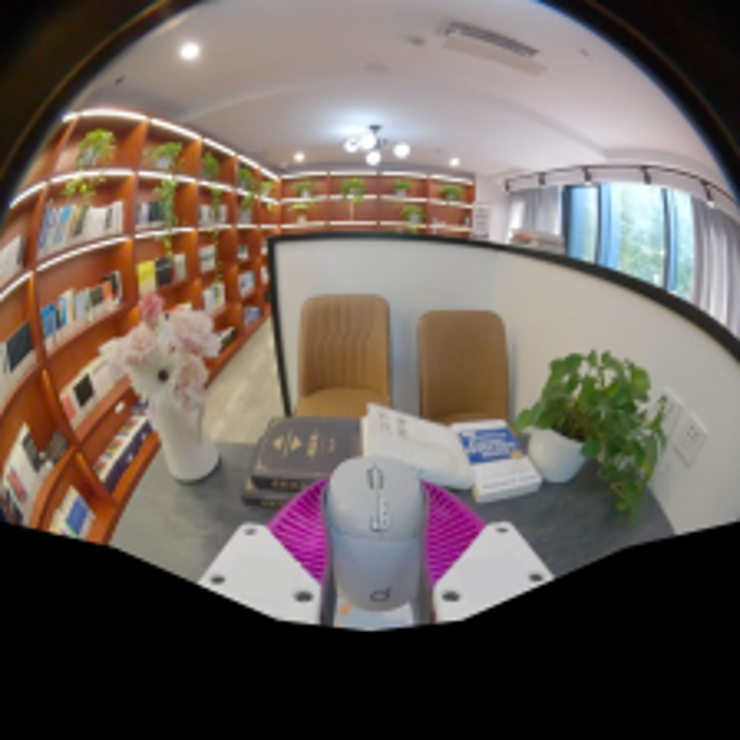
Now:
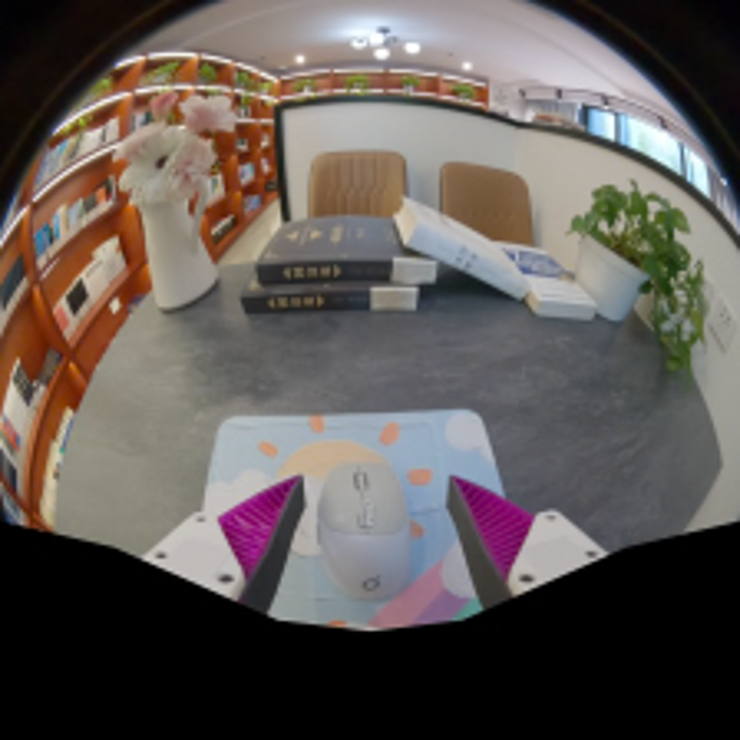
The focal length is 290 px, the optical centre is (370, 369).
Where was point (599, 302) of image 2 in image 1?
[545, 473]
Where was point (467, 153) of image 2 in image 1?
[448, 288]
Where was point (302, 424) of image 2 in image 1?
hidden
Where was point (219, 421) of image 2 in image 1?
hidden
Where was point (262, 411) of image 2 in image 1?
hidden
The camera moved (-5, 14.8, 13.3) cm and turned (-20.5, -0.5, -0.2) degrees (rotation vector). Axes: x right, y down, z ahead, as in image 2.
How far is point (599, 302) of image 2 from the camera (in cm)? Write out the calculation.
Match in image 1: (545, 473)
Lens distortion: too large to triangulate
Depth ≈ 38.5 cm
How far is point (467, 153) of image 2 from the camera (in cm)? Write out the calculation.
Match in image 1: (448, 288)
Lens distortion: too large to triangulate
Depth ≈ 100.3 cm
